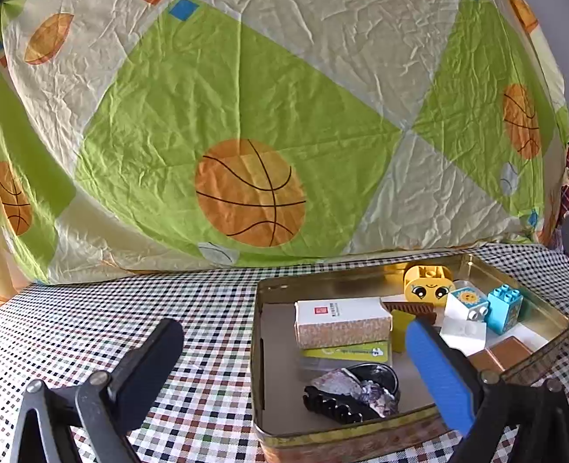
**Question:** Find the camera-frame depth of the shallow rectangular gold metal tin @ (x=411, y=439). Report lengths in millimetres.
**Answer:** 119 mm

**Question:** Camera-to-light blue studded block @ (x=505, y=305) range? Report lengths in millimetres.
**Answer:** 192 mm

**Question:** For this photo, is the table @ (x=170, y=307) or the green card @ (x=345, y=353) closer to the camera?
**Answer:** the green card

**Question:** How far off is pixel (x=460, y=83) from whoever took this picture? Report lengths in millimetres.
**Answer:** 339 mm

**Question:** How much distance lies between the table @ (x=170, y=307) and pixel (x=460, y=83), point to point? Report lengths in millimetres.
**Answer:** 589 mm

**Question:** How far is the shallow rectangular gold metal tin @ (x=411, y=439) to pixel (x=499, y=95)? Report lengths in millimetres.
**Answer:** 565 mm

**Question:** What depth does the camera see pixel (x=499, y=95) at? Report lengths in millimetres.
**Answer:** 342 mm

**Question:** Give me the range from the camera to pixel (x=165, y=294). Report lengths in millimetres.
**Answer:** 378 mm

